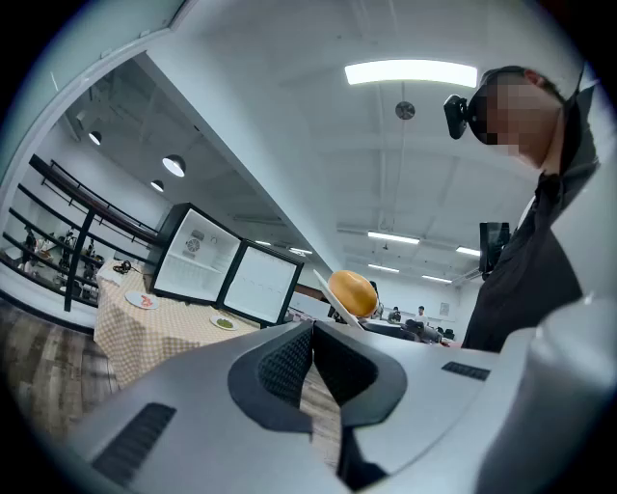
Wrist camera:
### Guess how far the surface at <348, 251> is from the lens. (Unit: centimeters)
Roughly 610.6 cm.

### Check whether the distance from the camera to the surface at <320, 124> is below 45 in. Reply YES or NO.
NO

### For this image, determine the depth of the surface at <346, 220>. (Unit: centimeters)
About 455.5 cm.

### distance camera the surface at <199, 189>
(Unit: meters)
4.127 m from the camera.

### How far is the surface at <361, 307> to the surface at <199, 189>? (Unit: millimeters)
About 5921 mm.

